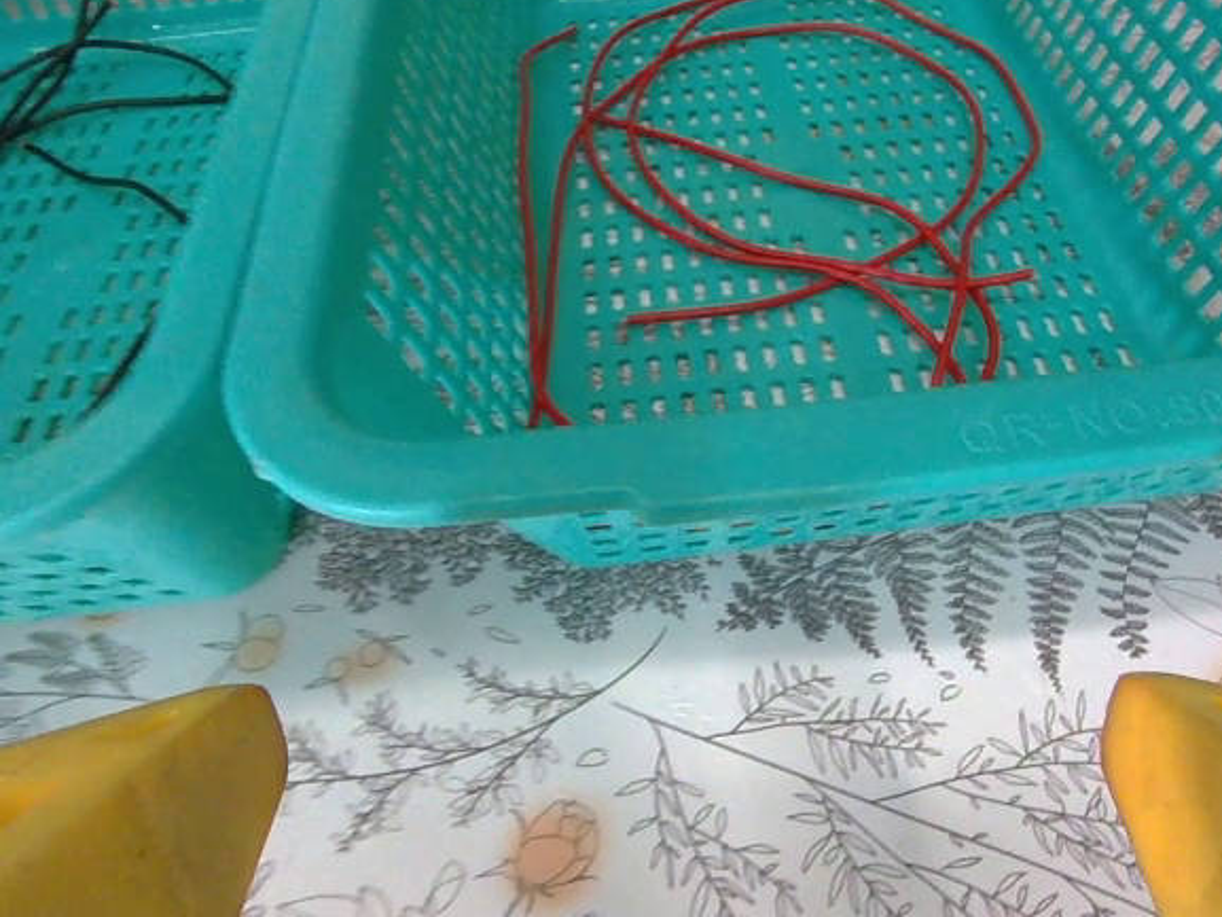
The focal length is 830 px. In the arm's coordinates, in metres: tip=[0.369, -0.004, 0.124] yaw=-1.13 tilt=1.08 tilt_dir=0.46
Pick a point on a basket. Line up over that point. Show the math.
Basket: pixel (1170, 32)
Where the gripper would land: (712, 869)
Gap right in the image ~ 0.149 m
Gap up in the image ~ 0.214 m
Image right, in the arm's axes = (cos(yaw), sin(yaw)) = (cos(-1.13), sin(-1.13)) = (0.427, -0.904)
Image up, in the arm's axes = (-sin(yaw), cos(yaw)) = (0.904, 0.427)
Move = gap right * image right + gap up * image up = 0.149 * (0.427, -0.904) + 0.214 * (0.904, 0.427) = (0.257, -0.043) m
Target = tip + move = (0.369, -0.004) + (0.257, -0.043) = (0.626, -0.047) m
Distance to move = sqrt(0.257**2 + (-0.043)**2) = 0.261 m
Lined up before the move (within 0.02 m)? 0.261 >= 0.02, so no
